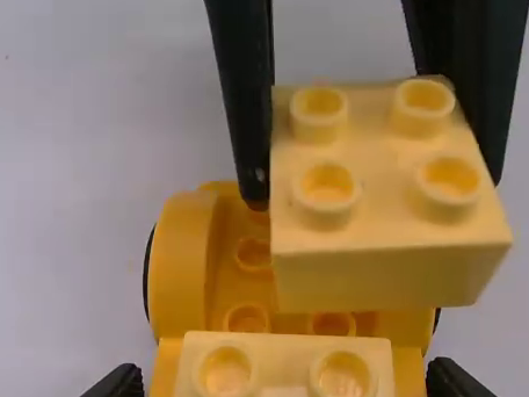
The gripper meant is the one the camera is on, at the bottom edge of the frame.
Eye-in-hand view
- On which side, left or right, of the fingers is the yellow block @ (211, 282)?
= left
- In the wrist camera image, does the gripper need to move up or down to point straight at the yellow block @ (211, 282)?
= up
